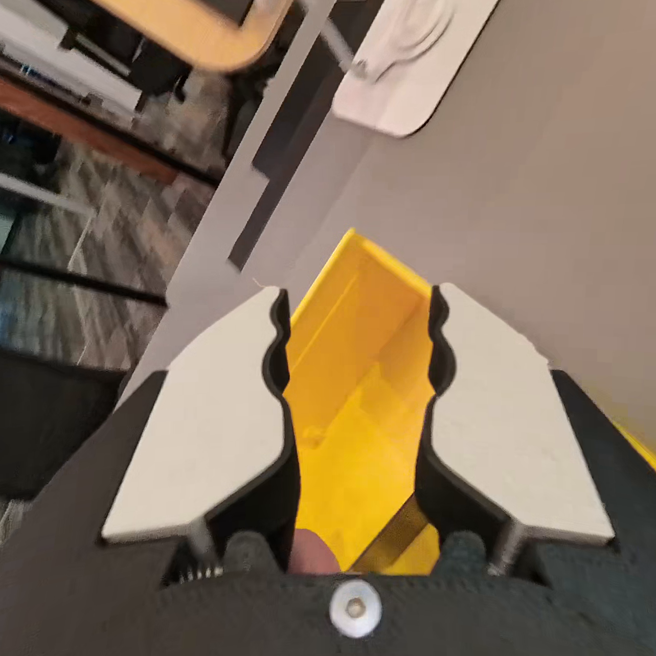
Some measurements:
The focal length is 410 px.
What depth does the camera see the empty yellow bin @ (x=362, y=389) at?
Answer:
37.7 centimetres
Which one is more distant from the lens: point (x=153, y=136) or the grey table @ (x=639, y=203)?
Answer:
point (x=153, y=136)
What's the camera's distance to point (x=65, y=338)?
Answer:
357.8 centimetres
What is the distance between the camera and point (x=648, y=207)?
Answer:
24.7 centimetres
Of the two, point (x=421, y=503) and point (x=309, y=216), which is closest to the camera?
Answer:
point (x=421, y=503)
